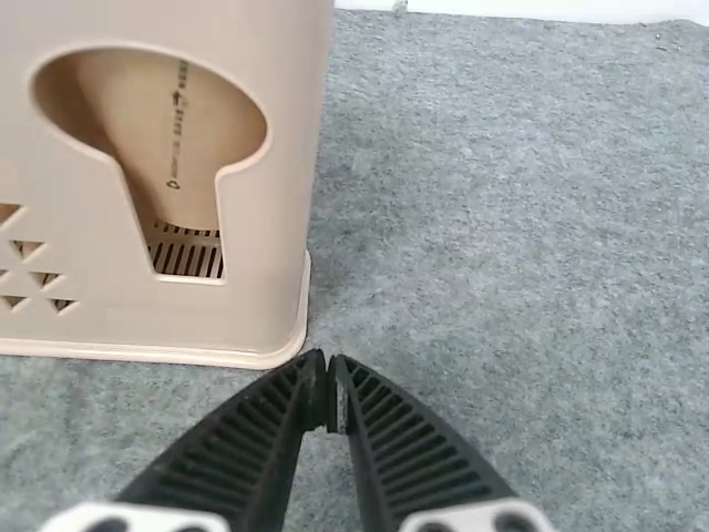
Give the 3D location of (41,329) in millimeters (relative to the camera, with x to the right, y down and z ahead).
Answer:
(-99, 22, 163)

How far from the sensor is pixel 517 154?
0.264 meters

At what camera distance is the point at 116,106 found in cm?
10.8

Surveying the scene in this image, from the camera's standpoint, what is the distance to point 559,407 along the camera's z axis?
18.8cm

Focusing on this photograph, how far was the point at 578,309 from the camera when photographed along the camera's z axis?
0.699 ft

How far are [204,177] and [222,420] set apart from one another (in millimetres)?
58

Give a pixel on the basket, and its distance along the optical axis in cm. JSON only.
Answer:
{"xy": [167, 288], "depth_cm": 14.8}

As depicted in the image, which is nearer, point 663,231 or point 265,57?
point 265,57

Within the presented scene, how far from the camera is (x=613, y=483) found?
0.174m

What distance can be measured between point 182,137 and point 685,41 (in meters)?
0.378

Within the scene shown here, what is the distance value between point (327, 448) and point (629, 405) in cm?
11.6

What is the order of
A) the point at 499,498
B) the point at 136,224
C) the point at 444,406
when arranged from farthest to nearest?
the point at 444,406 → the point at 136,224 → the point at 499,498

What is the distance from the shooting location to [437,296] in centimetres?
20.9

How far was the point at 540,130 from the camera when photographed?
0.909 feet

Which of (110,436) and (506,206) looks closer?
(110,436)

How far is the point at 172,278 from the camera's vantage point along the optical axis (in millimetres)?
144

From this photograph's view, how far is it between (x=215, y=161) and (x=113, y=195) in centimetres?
2.6

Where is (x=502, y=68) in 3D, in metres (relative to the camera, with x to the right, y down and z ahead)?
(0.093, -0.118, 0.306)
